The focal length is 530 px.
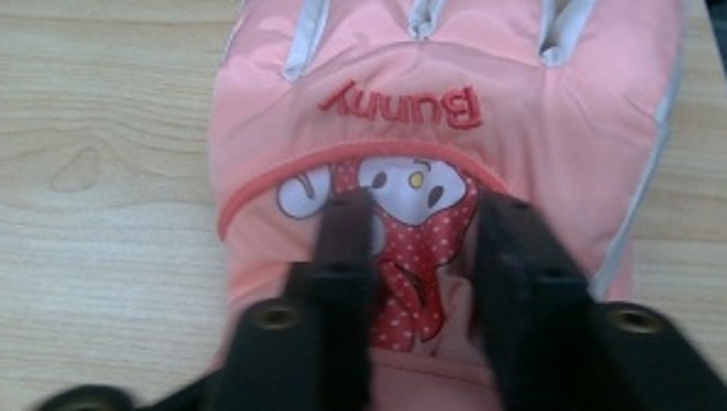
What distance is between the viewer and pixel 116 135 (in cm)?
15.1

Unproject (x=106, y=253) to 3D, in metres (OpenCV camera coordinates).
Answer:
(-0.064, 0.012, 0.134)

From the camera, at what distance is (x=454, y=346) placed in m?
0.093

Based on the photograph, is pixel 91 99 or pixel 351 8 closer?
pixel 351 8

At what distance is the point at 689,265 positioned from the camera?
13.7 centimetres

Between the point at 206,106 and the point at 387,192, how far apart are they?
0.262 ft

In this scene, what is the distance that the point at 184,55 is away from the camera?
0.166m

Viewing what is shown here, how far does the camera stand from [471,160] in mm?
100

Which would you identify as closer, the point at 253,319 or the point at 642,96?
the point at 253,319

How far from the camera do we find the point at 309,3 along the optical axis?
0.415ft

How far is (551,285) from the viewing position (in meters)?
0.073

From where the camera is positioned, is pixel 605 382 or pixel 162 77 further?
pixel 162 77

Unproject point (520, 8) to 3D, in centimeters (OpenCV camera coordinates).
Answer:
(3.4, -4.2, 11.4)

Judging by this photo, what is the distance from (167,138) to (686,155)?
14.9 cm

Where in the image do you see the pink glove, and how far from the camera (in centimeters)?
(441, 128), 10.0 centimeters

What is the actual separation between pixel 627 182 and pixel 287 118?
2.64 inches

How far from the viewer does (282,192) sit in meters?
0.103

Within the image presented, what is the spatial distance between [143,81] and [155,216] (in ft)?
0.153
